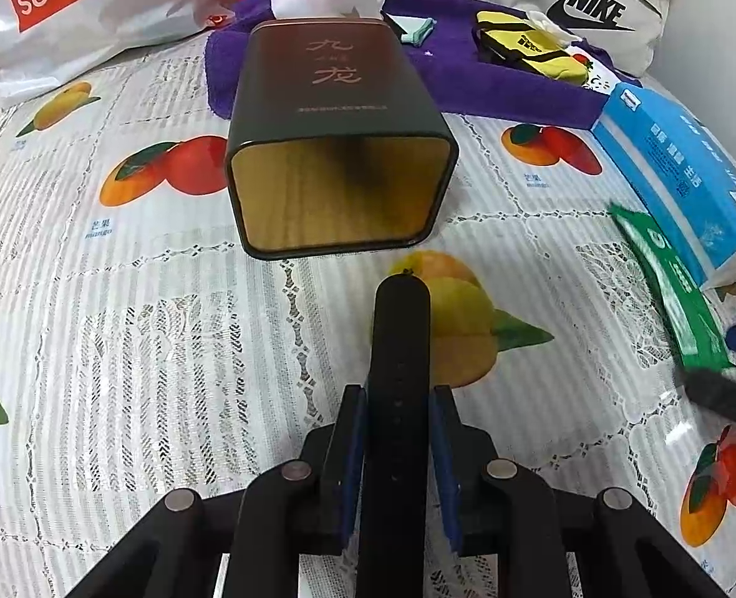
**depth from camera for the point at [135, 379]**
5 in.

**i need the depth for the point at [592, 198]**
8 in.

**quick check: the point at [471, 297] or the point at [294, 525] closer to cam?**
The point at [294, 525].

**Camera-to-point at [236, 48] range?**
7 in.

**Estimate the camera's range to the point at [543, 357].**
6 in.

**Tell me how far it is between the point at [692, 242] and the point at [294, 525].**
10 in.

**For the log: distance between the point at [236, 48] and the point at [592, 198]?**
9 in.

